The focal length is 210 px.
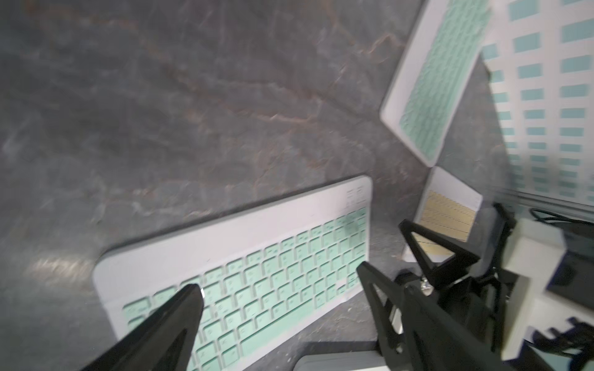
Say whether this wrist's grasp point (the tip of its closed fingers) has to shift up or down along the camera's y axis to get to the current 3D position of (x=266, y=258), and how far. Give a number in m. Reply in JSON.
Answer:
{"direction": "down", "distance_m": 0.019}

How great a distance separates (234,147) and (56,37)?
101 mm

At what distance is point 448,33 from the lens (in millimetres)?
270

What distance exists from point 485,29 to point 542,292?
1.184ft

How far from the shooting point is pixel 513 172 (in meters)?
0.57

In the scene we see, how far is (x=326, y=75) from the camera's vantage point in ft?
0.62

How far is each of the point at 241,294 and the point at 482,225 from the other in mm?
605

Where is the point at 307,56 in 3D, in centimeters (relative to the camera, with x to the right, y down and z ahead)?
(0.7, -9.9, 17.6)

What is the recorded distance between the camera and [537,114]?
433 mm

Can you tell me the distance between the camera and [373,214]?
0.27 meters

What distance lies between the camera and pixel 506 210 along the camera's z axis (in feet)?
1.71

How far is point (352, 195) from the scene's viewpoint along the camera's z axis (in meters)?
0.24

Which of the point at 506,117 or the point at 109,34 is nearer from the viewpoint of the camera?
the point at 109,34

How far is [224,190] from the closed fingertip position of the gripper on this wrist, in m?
0.10

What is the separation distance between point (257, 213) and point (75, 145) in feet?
0.39

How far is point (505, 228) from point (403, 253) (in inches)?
19.73

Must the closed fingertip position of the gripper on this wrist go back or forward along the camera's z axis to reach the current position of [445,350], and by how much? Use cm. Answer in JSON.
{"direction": "back", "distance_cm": 2.6}

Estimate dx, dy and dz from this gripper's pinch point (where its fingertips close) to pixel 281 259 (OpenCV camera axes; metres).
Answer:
(-0.018, 0.023, 0.110)

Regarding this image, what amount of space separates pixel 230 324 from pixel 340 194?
158 millimetres

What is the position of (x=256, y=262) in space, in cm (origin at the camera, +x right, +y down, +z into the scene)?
(-3.9, 7.1, 19.1)

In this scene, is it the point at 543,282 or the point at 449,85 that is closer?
the point at 543,282

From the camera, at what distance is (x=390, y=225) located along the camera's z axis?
297mm

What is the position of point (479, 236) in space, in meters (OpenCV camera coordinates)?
(0.458, 0.134, 0.526)

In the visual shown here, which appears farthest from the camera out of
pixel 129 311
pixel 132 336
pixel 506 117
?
pixel 506 117

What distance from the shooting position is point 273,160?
0.590 ft

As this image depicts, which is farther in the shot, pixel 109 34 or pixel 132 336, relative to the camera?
pixel 109 34

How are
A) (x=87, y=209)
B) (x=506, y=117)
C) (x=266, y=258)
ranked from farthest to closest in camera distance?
(x=506, y=117), (x=266, y=258), (x=87, y=209)
